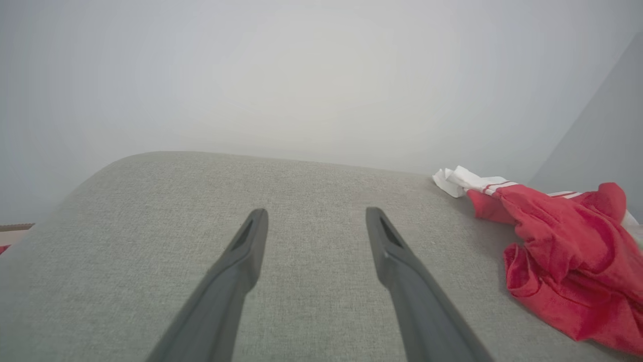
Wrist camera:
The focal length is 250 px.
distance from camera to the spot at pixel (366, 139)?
Approximately 23.9 in.
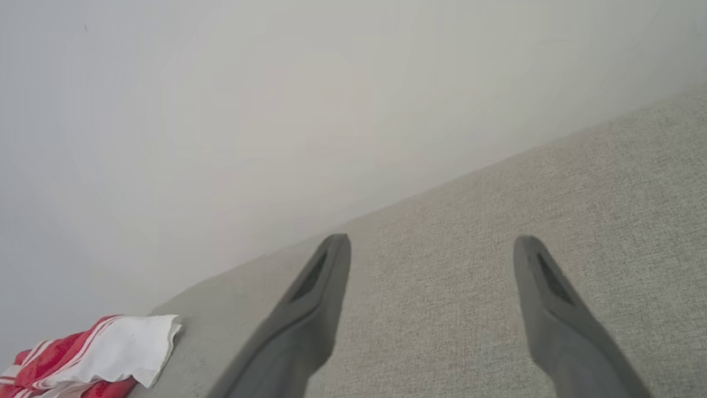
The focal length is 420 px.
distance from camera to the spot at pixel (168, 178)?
Approximately 30.4 in.
